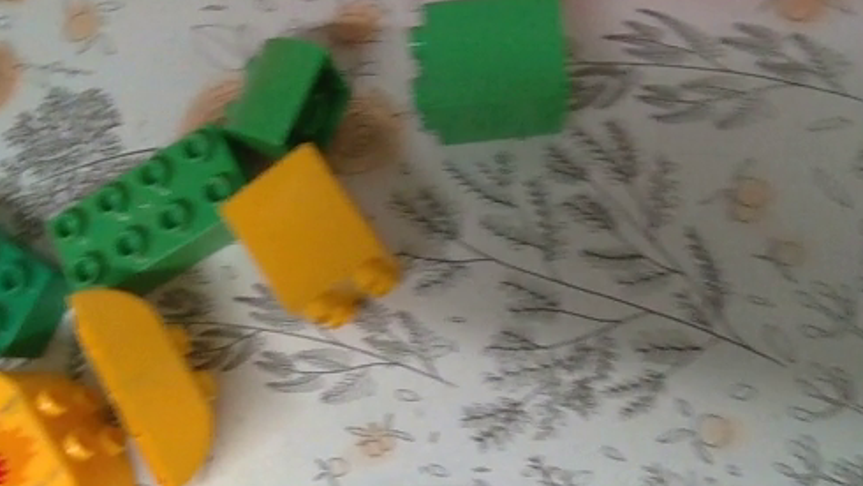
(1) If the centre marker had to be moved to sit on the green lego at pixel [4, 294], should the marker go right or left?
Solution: Left.
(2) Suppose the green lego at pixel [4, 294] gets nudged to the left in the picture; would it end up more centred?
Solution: No.
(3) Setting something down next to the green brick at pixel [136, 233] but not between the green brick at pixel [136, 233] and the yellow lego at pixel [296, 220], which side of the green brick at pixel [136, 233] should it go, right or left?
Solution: Left.
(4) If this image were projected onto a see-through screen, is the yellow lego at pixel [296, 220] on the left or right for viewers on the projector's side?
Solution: Left.
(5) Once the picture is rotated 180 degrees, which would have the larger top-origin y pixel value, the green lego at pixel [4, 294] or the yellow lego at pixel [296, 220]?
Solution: The yellow lego.
